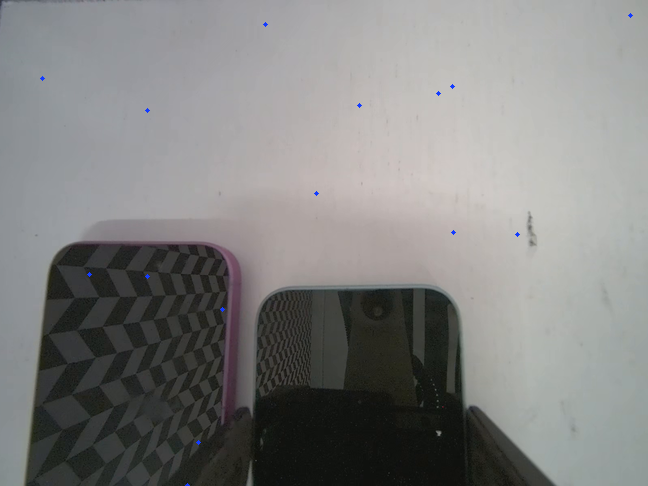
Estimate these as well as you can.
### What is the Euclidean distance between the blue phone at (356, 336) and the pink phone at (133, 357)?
82 millimeters

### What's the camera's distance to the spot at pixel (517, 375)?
90 millimeters

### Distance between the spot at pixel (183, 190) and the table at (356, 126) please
79 millimeters

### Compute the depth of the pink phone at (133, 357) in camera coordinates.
105 millimeters

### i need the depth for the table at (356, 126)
120 millimeters

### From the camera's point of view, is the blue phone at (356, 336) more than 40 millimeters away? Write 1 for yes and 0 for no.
1

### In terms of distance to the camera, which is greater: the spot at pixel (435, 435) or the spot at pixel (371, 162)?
the spot at pixel (371, 162)

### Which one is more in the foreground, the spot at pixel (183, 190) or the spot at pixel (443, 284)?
the spot at pixel (443, 284)

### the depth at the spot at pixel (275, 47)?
134 millimeters

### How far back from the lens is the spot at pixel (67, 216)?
133 millimeters

